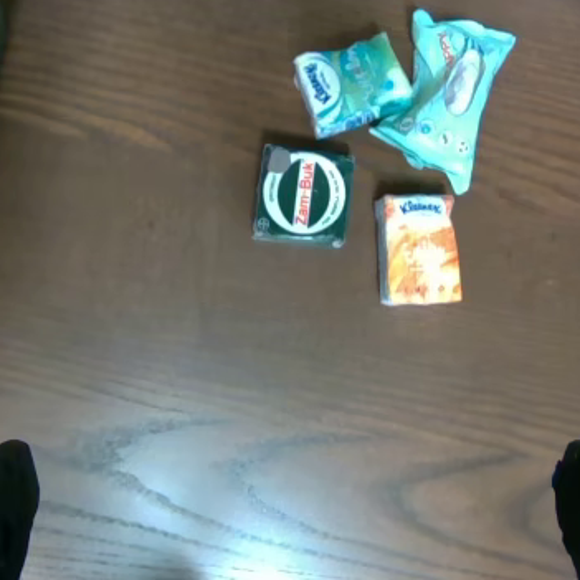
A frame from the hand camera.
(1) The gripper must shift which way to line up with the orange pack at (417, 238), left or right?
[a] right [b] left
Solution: a
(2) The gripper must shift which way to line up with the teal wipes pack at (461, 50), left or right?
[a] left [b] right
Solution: b
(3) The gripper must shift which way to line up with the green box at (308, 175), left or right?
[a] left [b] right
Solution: b
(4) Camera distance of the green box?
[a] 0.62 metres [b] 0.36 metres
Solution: b
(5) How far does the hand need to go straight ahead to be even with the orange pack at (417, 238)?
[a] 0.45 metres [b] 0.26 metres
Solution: b
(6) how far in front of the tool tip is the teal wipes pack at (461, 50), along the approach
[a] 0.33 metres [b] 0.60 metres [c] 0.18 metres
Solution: a
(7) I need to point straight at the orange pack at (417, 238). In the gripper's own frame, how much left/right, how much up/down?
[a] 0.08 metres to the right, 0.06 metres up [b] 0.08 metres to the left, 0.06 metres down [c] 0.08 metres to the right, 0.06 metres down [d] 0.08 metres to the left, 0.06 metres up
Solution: c
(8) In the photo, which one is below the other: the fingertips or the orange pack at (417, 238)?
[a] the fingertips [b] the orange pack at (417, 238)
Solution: a
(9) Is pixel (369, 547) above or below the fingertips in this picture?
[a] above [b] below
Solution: b
